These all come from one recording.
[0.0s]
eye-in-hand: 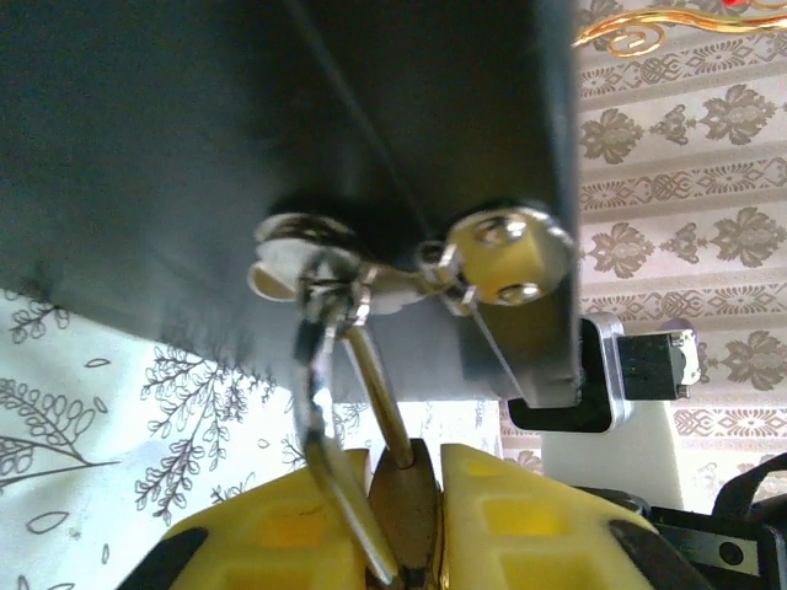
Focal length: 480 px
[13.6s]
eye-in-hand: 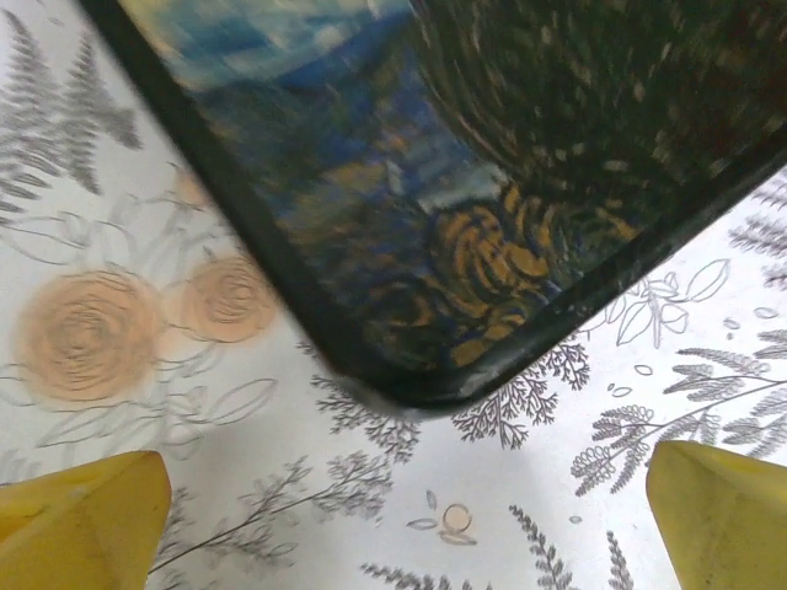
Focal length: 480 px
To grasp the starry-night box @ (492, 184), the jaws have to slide right.
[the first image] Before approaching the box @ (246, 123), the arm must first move two centimetres to the left and seven centimetres up.
